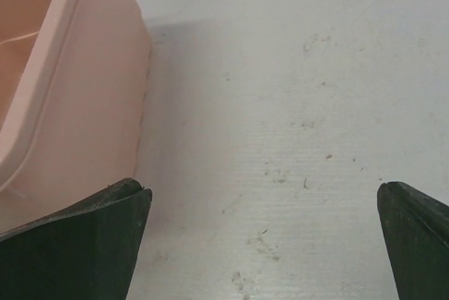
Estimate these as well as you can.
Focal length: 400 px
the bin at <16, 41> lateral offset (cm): left: 27.1
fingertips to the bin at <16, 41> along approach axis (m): 0.276
